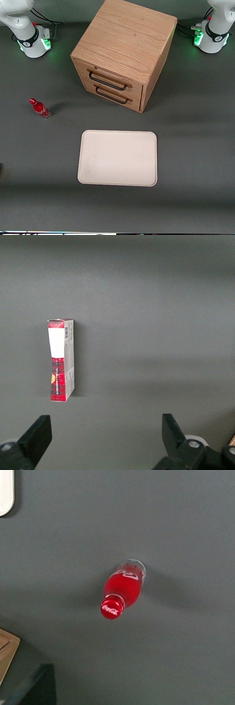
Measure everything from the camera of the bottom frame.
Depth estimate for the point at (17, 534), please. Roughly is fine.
58 cm
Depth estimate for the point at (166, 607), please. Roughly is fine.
58 cm
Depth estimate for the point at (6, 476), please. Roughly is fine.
55 cm
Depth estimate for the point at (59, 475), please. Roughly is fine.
54 cm
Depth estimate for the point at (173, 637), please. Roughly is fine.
60 cm
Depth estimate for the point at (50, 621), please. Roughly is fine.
62 cm
